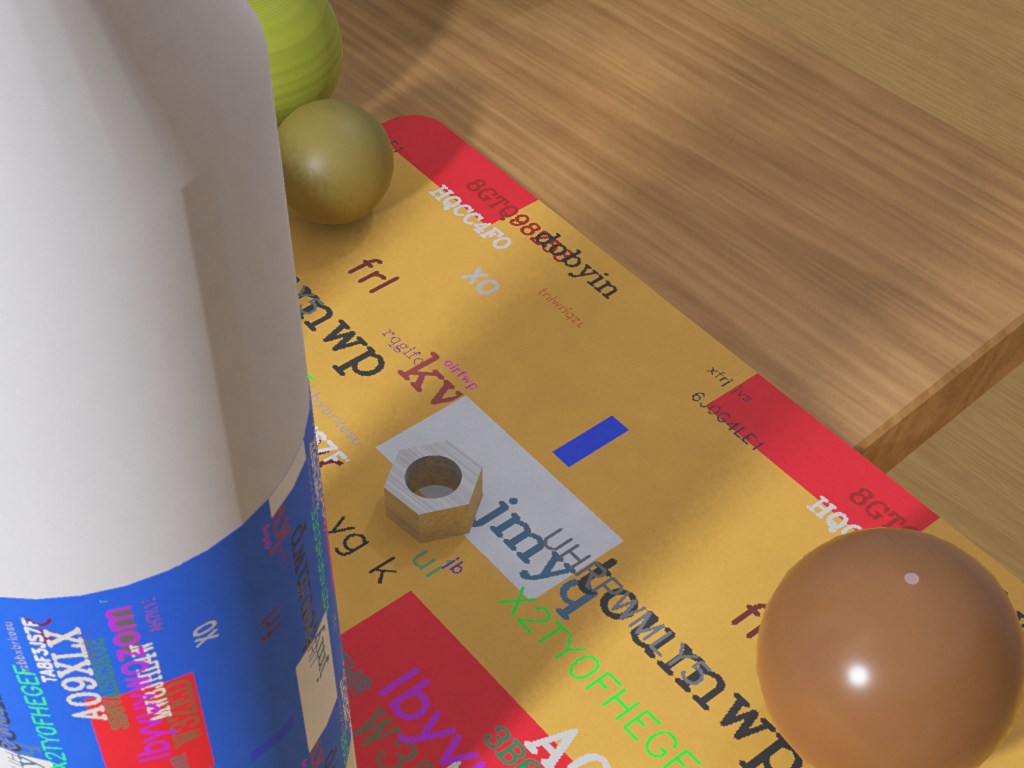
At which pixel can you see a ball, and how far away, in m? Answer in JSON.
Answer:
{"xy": [334, 161], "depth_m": 0.567}

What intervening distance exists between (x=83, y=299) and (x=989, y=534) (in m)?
1.55

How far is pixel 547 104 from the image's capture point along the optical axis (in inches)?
25.52

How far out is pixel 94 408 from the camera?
0.27 metres

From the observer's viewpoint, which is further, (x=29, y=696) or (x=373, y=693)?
(x=373, y=693)

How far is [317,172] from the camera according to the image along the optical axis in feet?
1.86

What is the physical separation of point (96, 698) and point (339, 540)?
186 millimetres

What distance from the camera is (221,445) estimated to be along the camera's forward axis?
28.8 centimetres

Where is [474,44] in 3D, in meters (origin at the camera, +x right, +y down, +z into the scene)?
(-0.015, -0.134, 0.675)

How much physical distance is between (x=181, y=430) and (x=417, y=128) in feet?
1.22

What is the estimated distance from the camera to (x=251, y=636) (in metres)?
0.33

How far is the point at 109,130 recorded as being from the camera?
0.24 m

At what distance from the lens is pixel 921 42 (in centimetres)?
227.9

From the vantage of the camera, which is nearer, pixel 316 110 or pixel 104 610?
pixel 104 610

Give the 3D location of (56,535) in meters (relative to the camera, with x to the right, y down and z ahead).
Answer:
(-0.075, 0.025, 0.282)

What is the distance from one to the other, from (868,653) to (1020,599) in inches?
4.12

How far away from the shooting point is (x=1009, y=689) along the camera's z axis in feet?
1.34

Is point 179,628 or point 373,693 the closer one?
point 179,628
